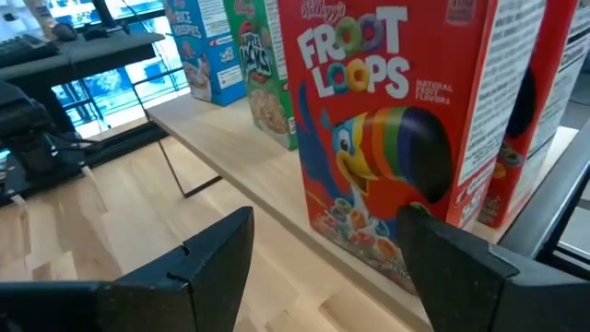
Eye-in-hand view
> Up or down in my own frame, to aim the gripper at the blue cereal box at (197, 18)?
up
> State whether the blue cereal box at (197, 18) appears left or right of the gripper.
left
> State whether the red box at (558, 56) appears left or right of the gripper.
right
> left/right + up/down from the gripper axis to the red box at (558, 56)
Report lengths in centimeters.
right: 8.0 centimeters; up: 5.5 centimeters
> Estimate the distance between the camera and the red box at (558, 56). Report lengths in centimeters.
10.4 centimeters
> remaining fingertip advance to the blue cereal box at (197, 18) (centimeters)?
23.2 centimeters
